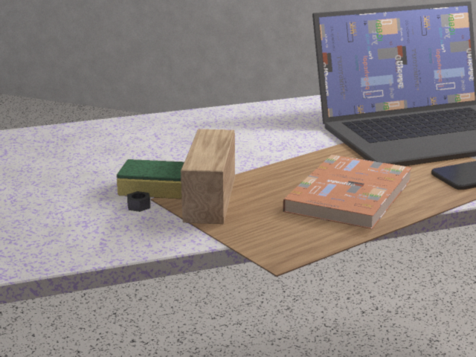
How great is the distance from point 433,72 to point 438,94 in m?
0.043

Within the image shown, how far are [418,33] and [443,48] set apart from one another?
0.060 meters

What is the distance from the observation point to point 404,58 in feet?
5.197

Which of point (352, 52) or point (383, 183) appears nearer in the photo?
point (383, 183)

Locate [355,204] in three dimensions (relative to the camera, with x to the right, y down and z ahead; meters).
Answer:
(0.163, 0.036, 1.194)

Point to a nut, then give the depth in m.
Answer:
[138,201], 1.223 m

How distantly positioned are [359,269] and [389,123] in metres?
1.235

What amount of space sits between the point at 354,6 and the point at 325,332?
1.655 meters

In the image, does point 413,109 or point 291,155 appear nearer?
point 291,155

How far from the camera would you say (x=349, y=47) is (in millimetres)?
1550

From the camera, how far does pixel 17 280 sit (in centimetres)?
104.9

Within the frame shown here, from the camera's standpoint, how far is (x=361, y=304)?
250.6 centimetres

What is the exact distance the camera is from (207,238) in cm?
115.0

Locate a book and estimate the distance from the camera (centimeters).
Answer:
(348,191), 123.5 centimeters

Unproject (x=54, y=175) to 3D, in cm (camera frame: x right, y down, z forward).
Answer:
(-28.9, -0.4, 135.8)

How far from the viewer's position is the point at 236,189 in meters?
1.297

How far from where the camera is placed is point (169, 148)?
146.9cm

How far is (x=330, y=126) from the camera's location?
152.6 centimetres

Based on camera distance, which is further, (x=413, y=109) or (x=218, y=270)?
(x=218, y=270)
